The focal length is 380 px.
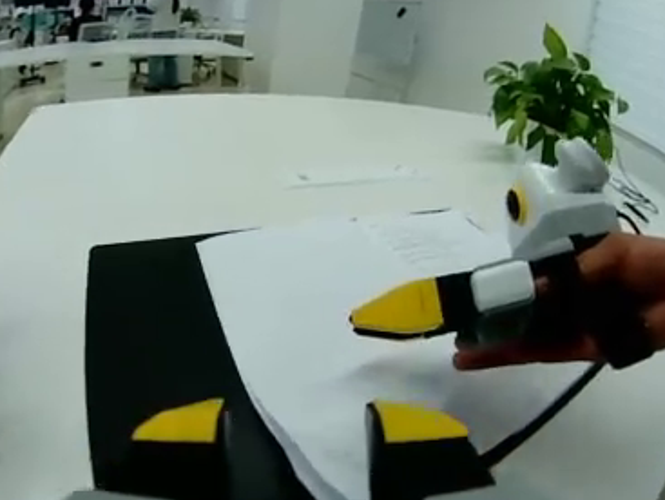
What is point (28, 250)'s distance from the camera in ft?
0.99

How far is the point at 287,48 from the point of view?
8.479 ft

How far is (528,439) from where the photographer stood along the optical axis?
24.3 centimetres

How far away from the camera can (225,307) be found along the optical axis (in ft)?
1.01

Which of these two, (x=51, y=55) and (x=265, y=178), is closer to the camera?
(x=265, y=178)

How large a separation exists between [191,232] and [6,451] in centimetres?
29.0

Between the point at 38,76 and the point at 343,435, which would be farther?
the point at 38,76

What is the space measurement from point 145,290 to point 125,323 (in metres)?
0.04

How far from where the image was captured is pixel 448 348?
306 mm

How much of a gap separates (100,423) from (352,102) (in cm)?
114.9

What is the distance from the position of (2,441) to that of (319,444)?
0.687 ft

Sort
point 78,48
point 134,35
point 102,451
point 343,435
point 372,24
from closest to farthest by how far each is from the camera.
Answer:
point 102,451 < point 343,435 < point 78,48 < point 134,35 < point 372,24

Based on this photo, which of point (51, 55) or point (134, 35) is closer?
point (51, 55)

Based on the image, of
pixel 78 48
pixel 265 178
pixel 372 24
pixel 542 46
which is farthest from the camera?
pixel 372 24

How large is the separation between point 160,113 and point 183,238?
0.53 metres

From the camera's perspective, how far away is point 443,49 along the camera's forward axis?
2836mm

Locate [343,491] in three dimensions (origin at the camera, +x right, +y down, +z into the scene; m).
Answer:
(0.009, 0.142, 0.192)

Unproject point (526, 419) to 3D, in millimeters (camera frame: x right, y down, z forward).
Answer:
(153, 132, 249)

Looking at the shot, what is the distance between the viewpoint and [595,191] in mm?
208

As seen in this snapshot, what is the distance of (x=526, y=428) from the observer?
9.86 inches

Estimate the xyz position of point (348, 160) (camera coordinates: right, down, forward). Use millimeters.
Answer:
(30, -158, 665)

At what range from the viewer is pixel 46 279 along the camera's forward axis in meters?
0.28

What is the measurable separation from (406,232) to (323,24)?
2.77 m
